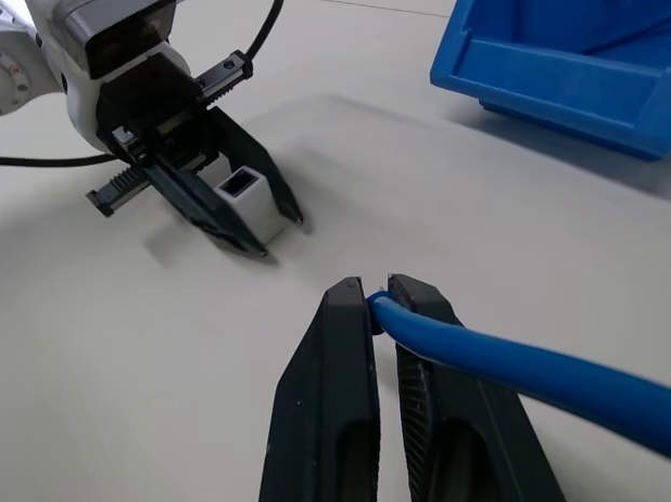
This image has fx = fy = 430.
How far away does the point at [279, 222] sit from the point where this was shot in cm? Number only.
21.6

How far away does the coupler at [248, 198] sit from the point where this was shot in cm? Number only.
19.6

How far away does the point at [112, 80] sit from the point where this was shot in cm? Number only.
19.7

How far away does the point at [317, 155] sit from the point where this was shot in cm? Number only.
25.0

How far away does the point at [22, 56] sit from the point where this was shot in cm? Number only.
23.9

How far away does the point at [124, 130] sit from the point where this was shot in cm? Number only.
19.8

